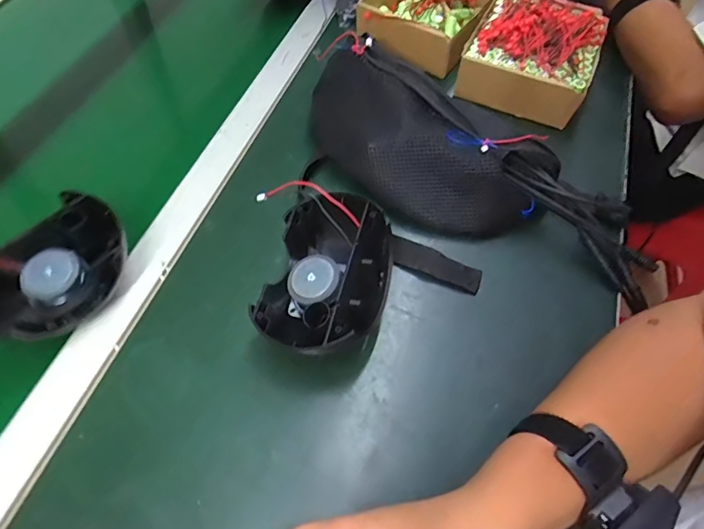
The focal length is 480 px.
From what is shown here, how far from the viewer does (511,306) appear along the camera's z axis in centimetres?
43.4

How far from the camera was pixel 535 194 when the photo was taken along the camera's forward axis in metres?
0.448

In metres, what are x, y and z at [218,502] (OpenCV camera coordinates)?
(-0.096, 0.171, 0.340)

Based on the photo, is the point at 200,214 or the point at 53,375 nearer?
the point at 53,375

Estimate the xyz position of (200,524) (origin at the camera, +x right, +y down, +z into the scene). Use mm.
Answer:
(-106, 183, 332)

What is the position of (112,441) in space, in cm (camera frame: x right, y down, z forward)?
(-18.4, 13.6, 36.4)

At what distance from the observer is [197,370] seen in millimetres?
391

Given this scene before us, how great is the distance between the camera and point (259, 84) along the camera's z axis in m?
0.588

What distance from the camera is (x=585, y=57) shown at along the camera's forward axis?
52.2 centimetres

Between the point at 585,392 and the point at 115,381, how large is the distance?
1.220 ft

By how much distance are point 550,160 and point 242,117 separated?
13.20 inches

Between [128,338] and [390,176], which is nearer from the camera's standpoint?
[128,338]

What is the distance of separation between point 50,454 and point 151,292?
145mm

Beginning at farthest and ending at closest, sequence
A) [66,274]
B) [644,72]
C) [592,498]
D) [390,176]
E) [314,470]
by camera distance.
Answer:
[644,72] > [390,176] > [66,274] > [314,470] > [592,498]

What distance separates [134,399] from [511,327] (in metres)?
0.323

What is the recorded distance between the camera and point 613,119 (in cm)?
55.1

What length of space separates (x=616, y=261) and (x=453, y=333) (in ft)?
0.543

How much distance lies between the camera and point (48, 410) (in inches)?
14.56

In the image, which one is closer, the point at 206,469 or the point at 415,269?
the point at 206,469

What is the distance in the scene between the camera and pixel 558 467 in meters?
0.285

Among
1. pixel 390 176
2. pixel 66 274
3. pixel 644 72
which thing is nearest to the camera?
pixel 66 274

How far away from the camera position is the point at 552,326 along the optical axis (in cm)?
41.8

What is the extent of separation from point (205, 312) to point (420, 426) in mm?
211
